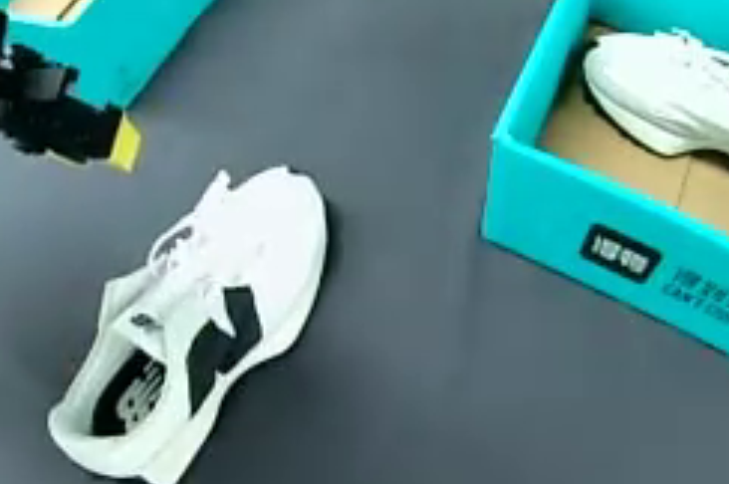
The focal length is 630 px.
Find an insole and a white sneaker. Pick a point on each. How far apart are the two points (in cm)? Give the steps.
Insole: at (132, 392), depth ≈ 47.5 cm
White sneaker: at (219, 300), depth ≈ 45.2 cm
Offset in the image plane ≈ 10.4 cm
Depth offset = 47.5 - 45.2 = 2.3 cm
Total distance = sqrt(offset in the image plane^2 + depth offset^2) = sqrt(10.4^2 + 2.3^2) = 10.7 cm
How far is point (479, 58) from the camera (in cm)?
58.4
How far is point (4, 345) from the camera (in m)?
0.559
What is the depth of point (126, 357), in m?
0.473
